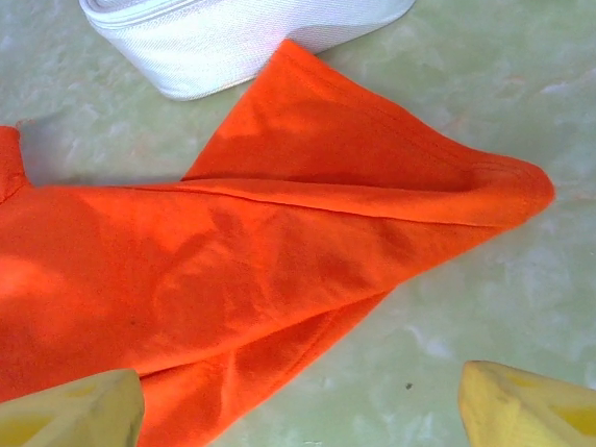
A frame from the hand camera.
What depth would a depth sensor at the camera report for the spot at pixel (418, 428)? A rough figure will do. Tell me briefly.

Looks like 214 millimeters.

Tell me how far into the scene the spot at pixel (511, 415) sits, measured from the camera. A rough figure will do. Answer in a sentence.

It's roughly 73 millimeters from the lens.

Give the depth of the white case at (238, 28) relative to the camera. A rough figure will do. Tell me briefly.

262 millimeters, roughly.

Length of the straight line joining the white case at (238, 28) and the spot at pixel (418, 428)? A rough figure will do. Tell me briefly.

Somewhere around 261 millimeters.

